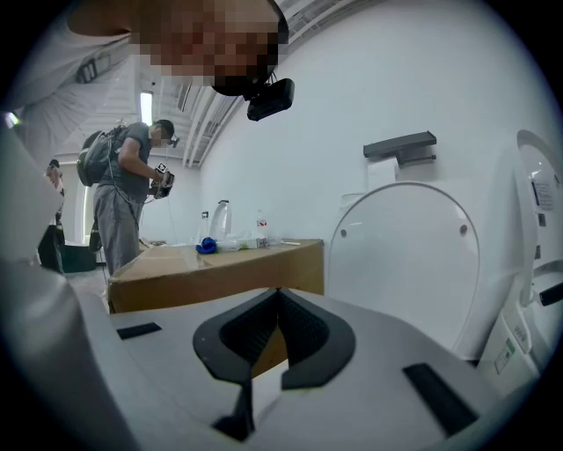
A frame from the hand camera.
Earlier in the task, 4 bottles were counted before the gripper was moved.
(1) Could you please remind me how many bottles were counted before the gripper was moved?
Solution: There were 4 bottles counted before the gripper was moved.
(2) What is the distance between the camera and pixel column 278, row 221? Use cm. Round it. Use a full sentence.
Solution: The distance between the lens and pixel column 278, row 221 is 93 centimeters.
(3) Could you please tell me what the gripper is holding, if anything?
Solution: Nothing, it appears empty.
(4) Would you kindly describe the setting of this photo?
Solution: It is an indoor room with plain white walls and exposed pipes or beams near the ceiling.
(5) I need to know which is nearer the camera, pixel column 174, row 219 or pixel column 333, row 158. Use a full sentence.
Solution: Depth-wise, of pixel column 174, row 219 and pixel column 333, row 158, the nearer is pixel column 333, row 158.
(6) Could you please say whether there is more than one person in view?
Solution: Yes, there is.
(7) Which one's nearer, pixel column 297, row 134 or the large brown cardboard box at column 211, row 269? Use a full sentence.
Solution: Looking at pixel column 297, row 134 and the large brown cardboard box at column 211, row 269, the camera sits closer to the large brown cardboard box at column 211, row 269.
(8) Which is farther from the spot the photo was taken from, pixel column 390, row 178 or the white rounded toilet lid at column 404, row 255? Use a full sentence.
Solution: For pixel column 390, row 178 versus the white rounded toilet lid at column 404, row 255, the deeper object is pixel column 390, row 178.
